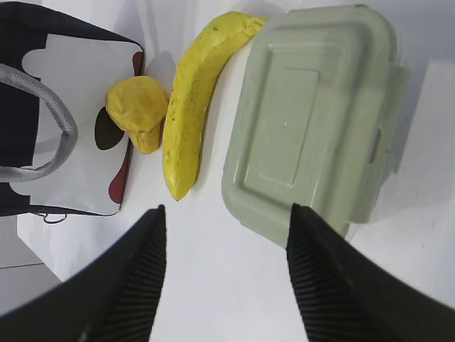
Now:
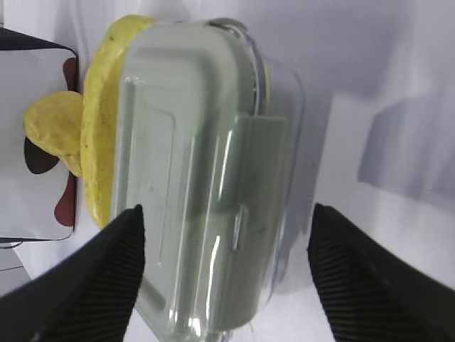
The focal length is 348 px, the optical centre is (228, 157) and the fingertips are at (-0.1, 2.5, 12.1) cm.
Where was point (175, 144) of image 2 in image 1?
[320, 91]
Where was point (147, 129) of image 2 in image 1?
[283, 85]
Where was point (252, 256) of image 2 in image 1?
[377, 171]
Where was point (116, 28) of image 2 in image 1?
[221, 20]
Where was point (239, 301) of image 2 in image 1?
[365, 203]
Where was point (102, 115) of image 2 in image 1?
[192, 93]
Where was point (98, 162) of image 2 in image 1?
[182, 133]
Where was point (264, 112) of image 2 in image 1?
[401, 66]
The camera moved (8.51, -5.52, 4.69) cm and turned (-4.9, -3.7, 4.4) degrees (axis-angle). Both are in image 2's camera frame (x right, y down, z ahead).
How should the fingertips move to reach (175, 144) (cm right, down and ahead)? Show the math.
Same point in image 1: (320, 91)
Lens distortion: small
Corrected for the turn = (320, 91) rotated by (4.9, 3.7, -4.4) degrees = (340, 50)
Disparity in x = 340 - 175 = 165 px
Pixels from centre = 340 - 228 = 112 px
Depth = (focal length * move right - pixels from centre * move ahead) / disparity = (348 * 8.51 - 112 * 4.69) / 165 = (2961.48 - 525.28) / 165 = 2436.2 / 165 = 14.8 cm
Right of the camera = (x - centre x) * depth / focal length = (175 - 228) * 14.8 / 348 = -2.3 cm
Down from the camera = (y - centre y) * depth / focal length = (144 - 157) * 14.8 / 348 = -0.6 cm
Offset = (right, down, depth) - fingertips = (-2.3, -0.6, 14.8) - (-0.1, 2.5, 12.1) = (-2.2, -3.1, 2.7) cm
Between the fingers? no
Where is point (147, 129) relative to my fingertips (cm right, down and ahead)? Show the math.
Same point in image 1: (283, 85)
Lens distortion: small
Corrected for the turn = (283, 85) rotated by (4.9, 3.7, -4.4) degrees = (301, 47)
Disparity in x = 301 - 147 = 154 px
Pixels from centre = 301 - 228 = 73 px
Depth = (focal length * move right - pixels from centre * move ahead) / disparity = (348 * 8.51 - 73 * 4.69) / 154 = (2961.48 - 342.37) / 154 = 2619.11 / 154 = 17.0 cm
Right of the camera = (x - centre x) * depth / focal length = (147 - 228) * 17.0 / 348 = -4.0 cm
Down from the camera = (y - centre y) * depth / focal length = (129 - 157) * 17.0 / 348 = -1.4 cm
Offset = (right, down, depth) - fingertips = (-4.0, -1.4, 17.0) - (-0.1, 2.5, 12.1) = (-3.9, -3.9, 4.9) cm
Between the fingers? no
